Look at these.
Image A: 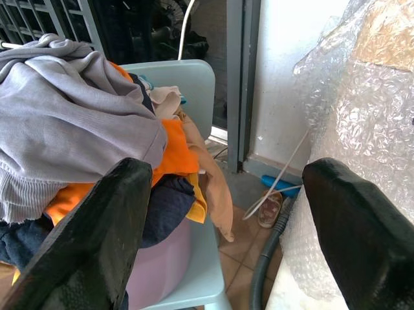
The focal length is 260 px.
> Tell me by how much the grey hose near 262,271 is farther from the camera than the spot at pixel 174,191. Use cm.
54.1 centimetres
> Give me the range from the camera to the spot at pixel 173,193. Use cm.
30.1 centimetres
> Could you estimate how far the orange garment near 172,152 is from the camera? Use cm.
31.9 centimetres
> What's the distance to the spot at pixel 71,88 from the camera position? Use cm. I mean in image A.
23.6 centimetres
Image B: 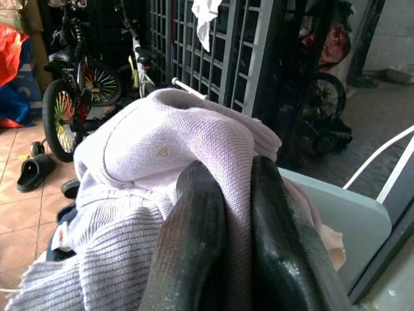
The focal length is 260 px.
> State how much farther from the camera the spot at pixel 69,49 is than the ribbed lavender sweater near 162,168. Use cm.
134.6 centimetres
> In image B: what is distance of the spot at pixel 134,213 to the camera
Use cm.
9.3 centimetres
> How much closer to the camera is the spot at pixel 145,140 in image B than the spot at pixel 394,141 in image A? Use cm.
10.9 centimetres
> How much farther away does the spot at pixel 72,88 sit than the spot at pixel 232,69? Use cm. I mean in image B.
22.6 centimetres
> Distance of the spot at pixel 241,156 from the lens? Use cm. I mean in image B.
7.3 centimetres
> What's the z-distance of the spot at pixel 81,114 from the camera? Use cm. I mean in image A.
22.3 centimetres
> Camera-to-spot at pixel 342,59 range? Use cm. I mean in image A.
23.1 centimetres
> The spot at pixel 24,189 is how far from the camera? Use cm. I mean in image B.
126.2 centimetres
